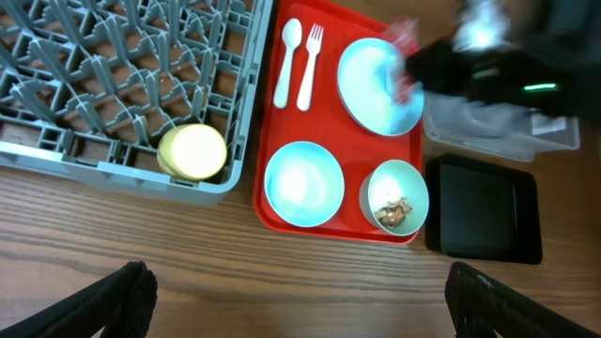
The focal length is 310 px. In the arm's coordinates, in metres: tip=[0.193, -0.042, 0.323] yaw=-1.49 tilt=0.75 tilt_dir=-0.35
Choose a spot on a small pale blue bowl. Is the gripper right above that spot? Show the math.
Small pale blue bowl: pixel (303, 181)
Where the gripper would land: (207, 243)
Gap right in the picture ≈ 0.135 m
Gap up in the picture ≈ 0.092 m
Picture right, in the arm's axes = (cos(yaw), sin(yaw)) = (cos(-1.49), sin(-1.49)) = (0.081, -0.997)
Picture up, in the arm's axes = (-sin(yaw), cos(yaw)) = (0.997, 0.081)
Move = gap right × picture right + gap up × picture up = 0.135 × (0.081, -0.997) + 0.092 × (0.997, 0.081) = (0.103, -0.127) m
New position = tip + move = (0.193, -0.042) + (0.103, -0.127) = (0.296, -0.169) m
Distance to move = √(0.103² + (-0.127)²) = 0.164 m
Lined up (within 0.02 m)? 0.164 ≥ 0.02, so no
